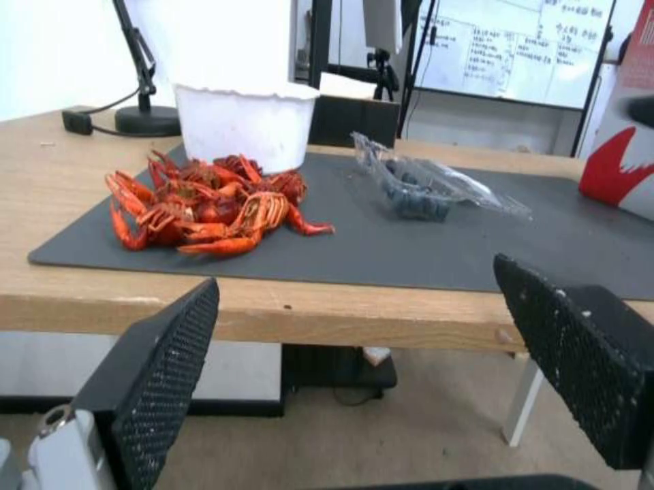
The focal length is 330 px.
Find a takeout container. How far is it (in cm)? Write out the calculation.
Pixel: (262, 123)
Opposite edges: (179, 120), (308, 131)
Apparent size = √((308 - 179)² + (131 - 120)²) = 129 px
Actual size ≈ 18.6 cm
Depth = focal length × actual size / apparent size = 330 × 18.6 / 129 = 47.6 cm
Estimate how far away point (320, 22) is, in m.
0.910
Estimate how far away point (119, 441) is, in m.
0.064
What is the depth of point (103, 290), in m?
0.241
